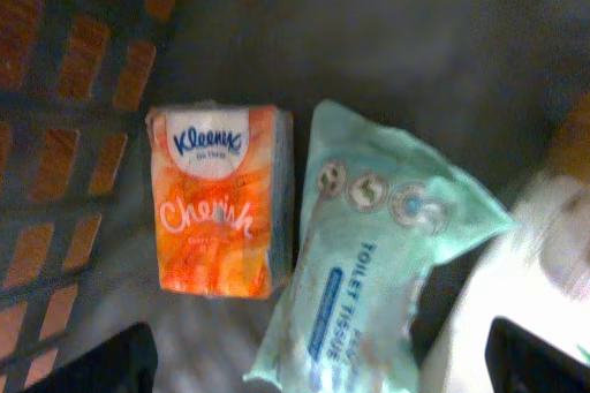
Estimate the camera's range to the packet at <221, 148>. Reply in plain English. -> The distance between the lens and the packet at <221, 148> is 143 mm.
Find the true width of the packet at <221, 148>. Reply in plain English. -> The real width of the packet at <221, 148> is roughly 56 mm.
